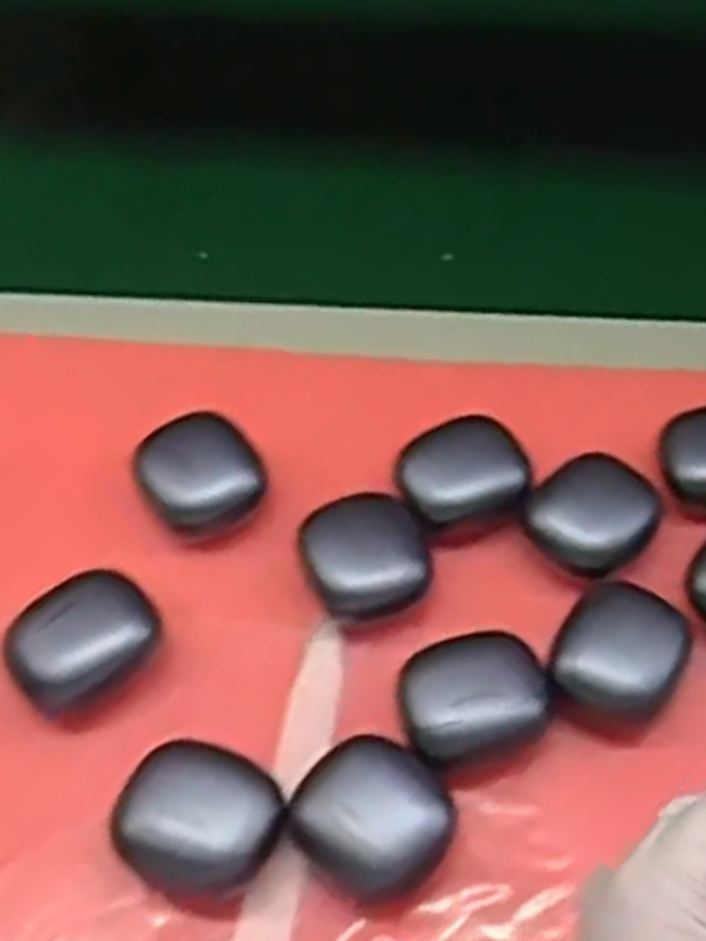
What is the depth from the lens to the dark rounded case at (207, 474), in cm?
53.5
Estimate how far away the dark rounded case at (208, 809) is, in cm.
44.5
